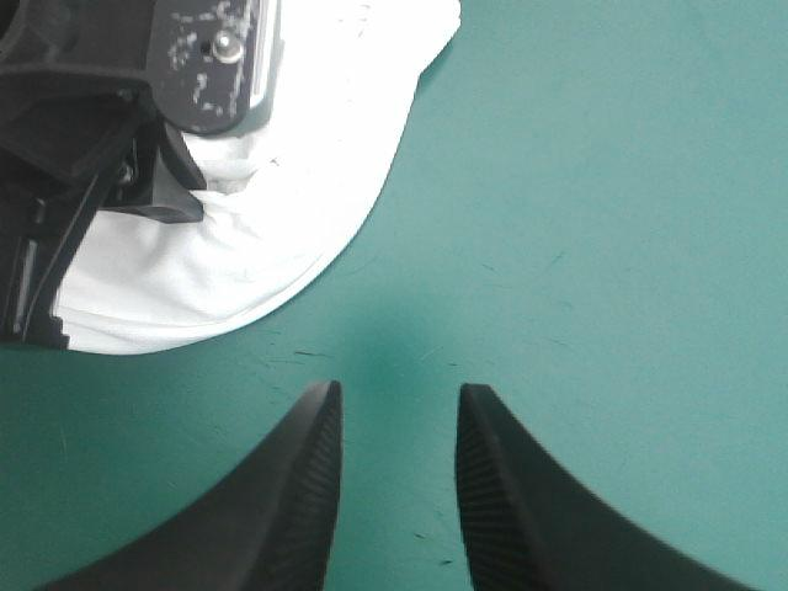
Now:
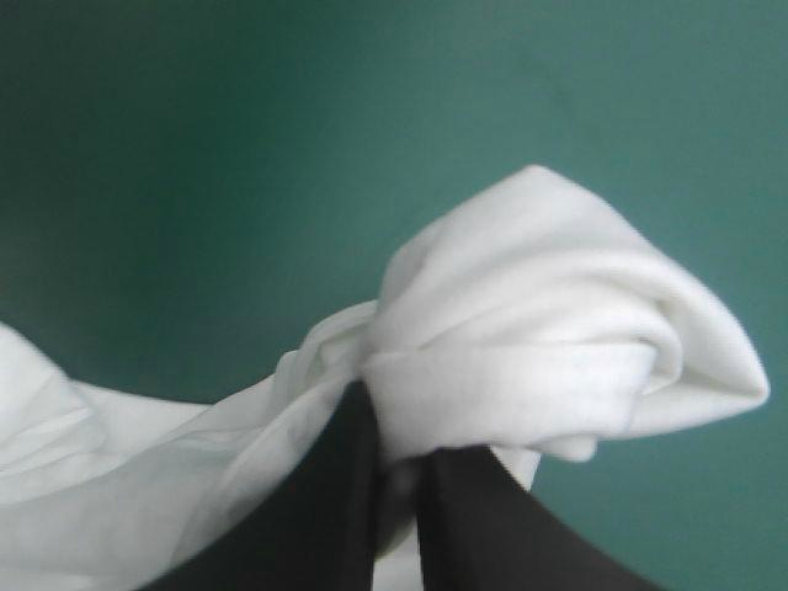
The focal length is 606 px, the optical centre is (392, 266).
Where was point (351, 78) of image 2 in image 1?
out of view
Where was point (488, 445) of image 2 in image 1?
on the gripper
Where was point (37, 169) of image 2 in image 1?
out of view
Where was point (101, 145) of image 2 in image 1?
out of view
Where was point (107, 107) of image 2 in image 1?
out of view
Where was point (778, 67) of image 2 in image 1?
out of view
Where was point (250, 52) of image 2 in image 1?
out of view
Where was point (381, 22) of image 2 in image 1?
out of view
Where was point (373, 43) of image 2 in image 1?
out of view
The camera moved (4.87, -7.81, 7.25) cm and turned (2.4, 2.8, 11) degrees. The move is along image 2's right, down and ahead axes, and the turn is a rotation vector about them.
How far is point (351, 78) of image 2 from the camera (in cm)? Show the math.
Same point in image 1: out of view, so can't triangulate
Depth by eye ≈ 28.7 cm
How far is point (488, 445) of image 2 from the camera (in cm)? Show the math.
Same point in image 1: it moves with the camera, so can't triangulate
Depth by eye ≈ 9.3 cm
